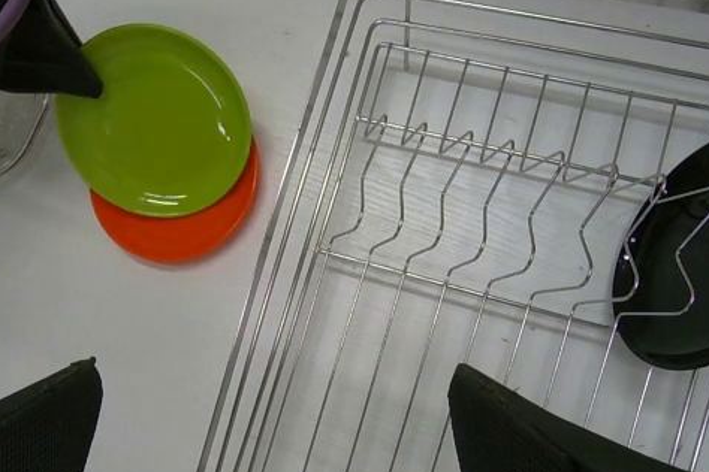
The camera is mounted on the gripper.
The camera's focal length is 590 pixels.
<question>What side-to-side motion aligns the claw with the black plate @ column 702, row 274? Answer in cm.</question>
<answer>24.2 cm to the right</answer>
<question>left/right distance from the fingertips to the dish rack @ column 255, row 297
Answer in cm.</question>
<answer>3.1 cm to the left</answer>
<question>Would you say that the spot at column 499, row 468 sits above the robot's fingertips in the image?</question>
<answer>no</answer>
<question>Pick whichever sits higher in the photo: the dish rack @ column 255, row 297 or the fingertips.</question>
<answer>the dish rack @ column 255, row 297</answer>
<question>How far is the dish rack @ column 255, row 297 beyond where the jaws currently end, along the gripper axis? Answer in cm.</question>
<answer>23.3 cm</answer>
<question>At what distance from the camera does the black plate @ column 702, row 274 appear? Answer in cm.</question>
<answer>34.0 cm</answer>
